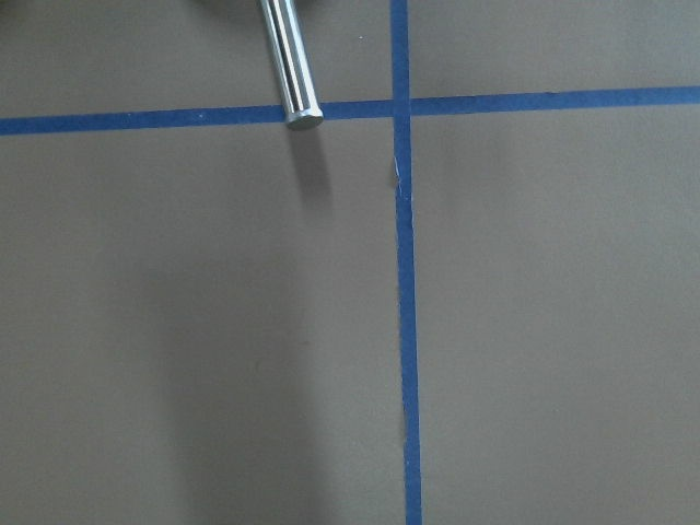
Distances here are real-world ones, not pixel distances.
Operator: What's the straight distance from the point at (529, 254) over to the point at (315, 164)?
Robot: 138 mm.
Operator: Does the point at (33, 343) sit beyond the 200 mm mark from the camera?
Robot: Yes.
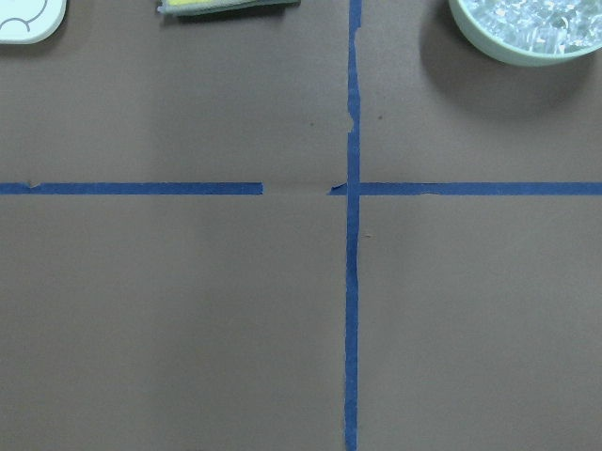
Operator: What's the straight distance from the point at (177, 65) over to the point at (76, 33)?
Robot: 93 mm.
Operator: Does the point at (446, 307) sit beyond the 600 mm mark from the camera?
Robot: No.
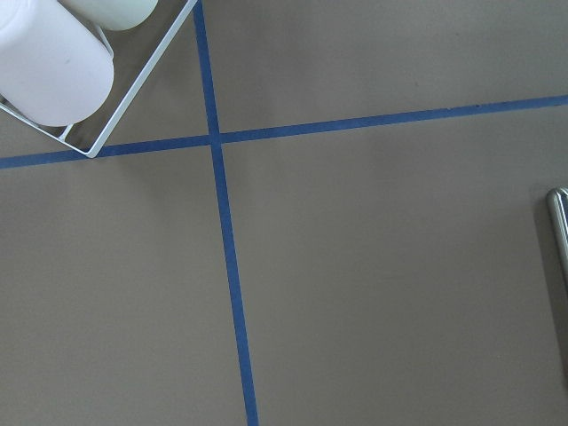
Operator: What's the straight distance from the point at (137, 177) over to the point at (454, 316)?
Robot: 326 mm.
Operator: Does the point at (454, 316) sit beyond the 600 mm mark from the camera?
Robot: No.
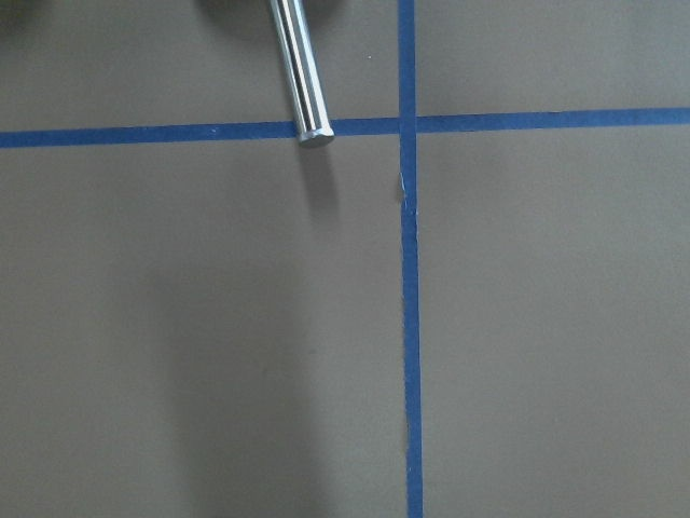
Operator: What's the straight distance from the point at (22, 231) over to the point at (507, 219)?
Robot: 301 mm.
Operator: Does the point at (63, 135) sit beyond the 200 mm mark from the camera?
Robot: Yes.
